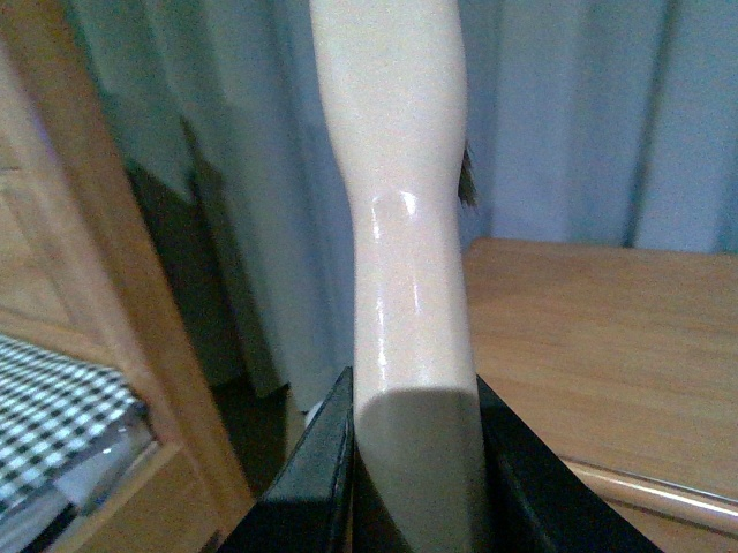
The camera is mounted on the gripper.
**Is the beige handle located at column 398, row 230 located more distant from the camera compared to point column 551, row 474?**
Yes

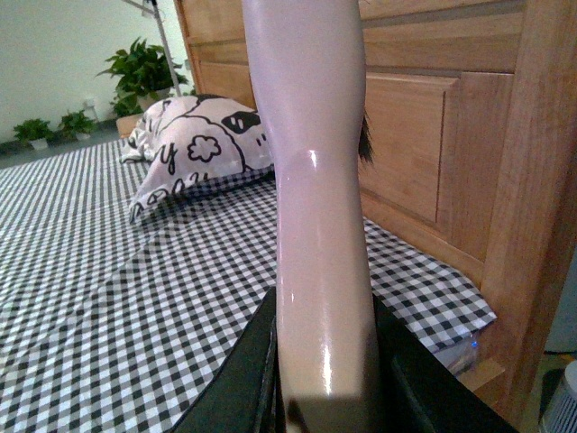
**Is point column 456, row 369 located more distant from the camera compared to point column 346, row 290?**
Yes

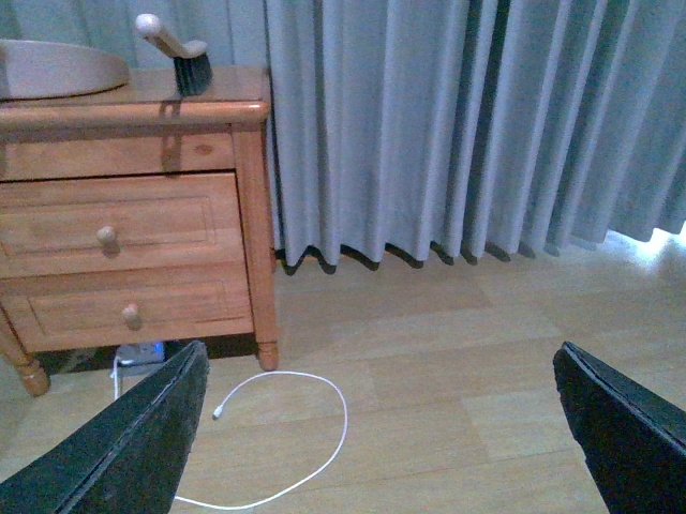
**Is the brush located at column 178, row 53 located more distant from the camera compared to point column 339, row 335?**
No

